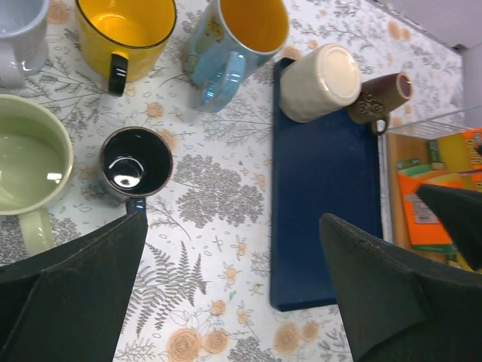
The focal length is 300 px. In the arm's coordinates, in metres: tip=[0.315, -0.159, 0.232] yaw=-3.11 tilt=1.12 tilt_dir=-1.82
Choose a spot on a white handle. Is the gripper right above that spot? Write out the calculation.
White handle: pixel (12, 78)
Where the gripper would land: (141, 226)
Offset right in the picture ≈ -0.120 m
Offset up in the picture ≈ 0.109 m
Picture right, in the arm's axes = (cos(yaw), sin(yaw)) = (cos(-3.11), sin(-3.11)) = (-1.000, -0.032)
Picture up, in the arm's axes = (-sin(yaw), cos(yaw)) = (0.032, -1.000)
Move = offset right * picture right + offset up * picture up = -0.120 * (-1.000, -0.032) + 0.109 * (0.032, -1.000) = (0.123, -0.105) m
New position = tip + move = (0.315, -0.159) + (0.123, -0.105) = (0.438, -0.264) m
Length of the move = sqrt(0.123^2 + (-0.105)^2) = 0.162 m
Lined up (within 0.02 m)? 0.162 >= 0.02, so no
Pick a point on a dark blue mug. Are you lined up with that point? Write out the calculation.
Dark blue mug: pixel (134, 167)
Where the gripper would land: (141, 226)
Offset right in the picture ≈ -0.013 m
Offset up in the picture ≈ 0.064 m
Picture right, in the arm's axes = (cos(yaw), sin(yaw)) = (cos(-3.11), sin(-3.11)) = (-1.000, -0.032)
Picture up, in the arm's axes = (-sin(yaw), cos(yaw)) = (0.032, -1.000)
Move = offset right * picture right + offset up * picture up = -0.013 * (-1.000, -0.032) + 0.064 * (0.032, -1.000) = (0.015, -0.064) m
New position = tip + move = (0.315, -0.159) + (0.015, -0.064) = (0.330, -0.223) m
Length of the move = sqrt(0.015^2 + (-0.064)^2) = 0.066 m
Lined up (within 0.02 m)? 0.066 >= 0.02, so no
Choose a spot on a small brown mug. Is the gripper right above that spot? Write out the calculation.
Small brown mug: pixel (384, 93)
Where the gripper would land: (141, 226)
Offset right in the picture ≈ 0.326 m
Offset up in the picture ≈ 0.201 m
Picture right, in the arm's axes = (cos(yaw), sin(yaw)) = (cos(-3.11), sin(-3.11)) = (-1.000, -0.032)
Picture up, in the arm's axes = (-sin(yaw), cos(yaw)) = (0.032, -1.000)
Move = offset right * picture right + offset up * picture up = 0.326 * (-1.000, -0.032) + 0.201 * (0.032, -1.000) = (-0.320, -0.211) m
New position = tip + move = (0.315, -0.159) + (-0.320, -0.211) = (-0.005, -0.370) m
Length of the move = sqrt((-0.320)^2 + (-0.211)^2) = 0.383 m
Lined up (within 0.02 m)? 0.383 >= 0.02, so no
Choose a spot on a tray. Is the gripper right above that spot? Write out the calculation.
Tray: pixel (325, 157)
Where the gripper would land: (141, 226)
Offset right in the picture ≈ 0.275 m
Offset up in the picture ≈ 0.111 m
Picture right, in the arm's axes = (cos(yaw), sin(yaw)) = (cos(-3.11), sin(-3.11)) = (-1.000, -0.032)
Picture up, in the arm's axes = (-sin(yaw), cos(yaw)) = (0.032, -1.000)
Move = offset right * picture right + offset up * picture up = 0.275 * (-1.000, -0.032) + 0.111 * (0.032, -1.000) = (-0.271, -0.120) m
New position = tip + move = (0.315, -0.159) + (-0.271, -0.120) = (0.044, -0.279) m
Length of the move = sqrt((-0.271)^2 + (-0.120)^2) = 0.296 m
Lined up (within 0.02 m)? 0.296 >= 0.02, so no
